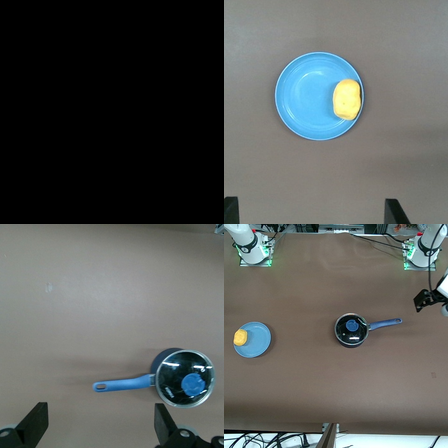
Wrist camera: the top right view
The end effector reaches the plate @ column 307, row 95 with its fingertips after moving 1.5 inches left, 2.0 inches up and 16.7 inches forward.
From the fingertips, the distance to the potato @ column 348, row 99 comes to 15.0 inches.
